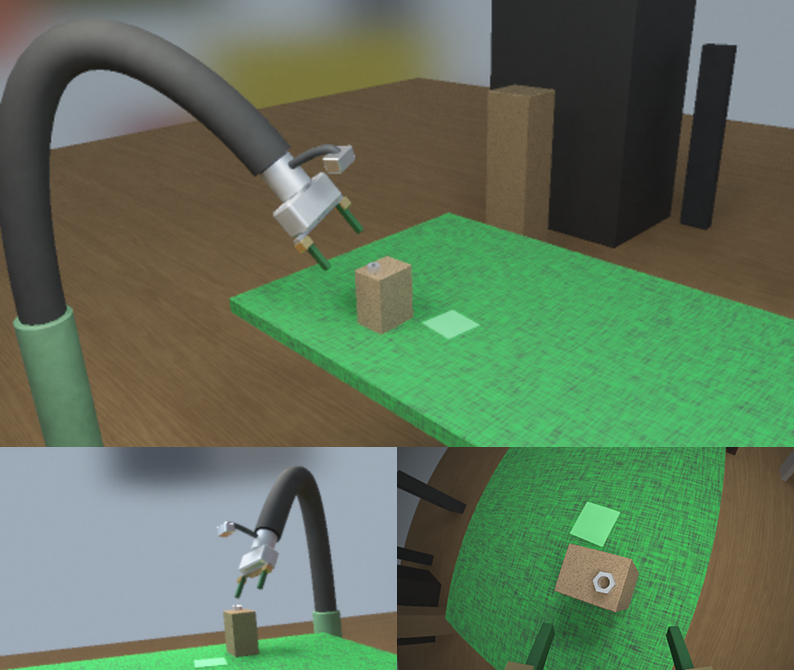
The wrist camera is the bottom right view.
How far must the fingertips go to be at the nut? About 0.056 m.
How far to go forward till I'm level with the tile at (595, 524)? About 0.199 m.
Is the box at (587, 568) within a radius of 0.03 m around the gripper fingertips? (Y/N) N.
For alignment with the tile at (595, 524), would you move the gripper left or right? Left.
